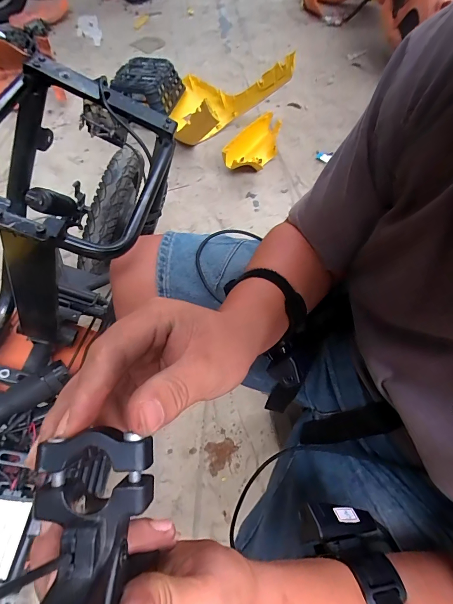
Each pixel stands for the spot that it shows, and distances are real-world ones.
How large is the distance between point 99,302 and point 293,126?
1203mm

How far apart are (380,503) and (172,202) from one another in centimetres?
106.2

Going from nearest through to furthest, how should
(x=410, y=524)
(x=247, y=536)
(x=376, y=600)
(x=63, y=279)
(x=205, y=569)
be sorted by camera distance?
1. (x=205, y=569)
2. (x=376, y=600)
3. (x=410, y=524)
4. (x=247, y=536)
5. (x=63, y=279)

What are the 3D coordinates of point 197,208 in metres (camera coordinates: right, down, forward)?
(-0.108, -0.345, 1.182)

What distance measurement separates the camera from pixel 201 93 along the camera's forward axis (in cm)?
151.2

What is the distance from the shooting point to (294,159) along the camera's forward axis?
132.1cm

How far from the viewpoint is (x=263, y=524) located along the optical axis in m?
0.410

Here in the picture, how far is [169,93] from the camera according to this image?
4.391 ft

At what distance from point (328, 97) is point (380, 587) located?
5.836 ft

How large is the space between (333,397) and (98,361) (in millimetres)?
351

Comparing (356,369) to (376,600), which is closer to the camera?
(376,600)

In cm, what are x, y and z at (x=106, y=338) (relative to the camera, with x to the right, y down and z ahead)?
(-6.3, 1.9, 16.9)

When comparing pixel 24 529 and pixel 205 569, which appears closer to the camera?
pixel 205 569

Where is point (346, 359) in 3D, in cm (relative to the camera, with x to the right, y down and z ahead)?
(14.3, 6.9, 38.2)

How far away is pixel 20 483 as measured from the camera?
530 millimetres

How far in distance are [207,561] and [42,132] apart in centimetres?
59.4

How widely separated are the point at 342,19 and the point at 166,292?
231.6 centimetres

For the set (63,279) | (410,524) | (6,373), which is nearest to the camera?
(410,524)

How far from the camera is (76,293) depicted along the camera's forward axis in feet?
2.201

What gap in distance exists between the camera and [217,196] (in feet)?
3.976

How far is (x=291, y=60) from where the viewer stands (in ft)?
3.599

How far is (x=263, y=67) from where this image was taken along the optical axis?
1.773 m

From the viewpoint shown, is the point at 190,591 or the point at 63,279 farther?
the point at 63,279
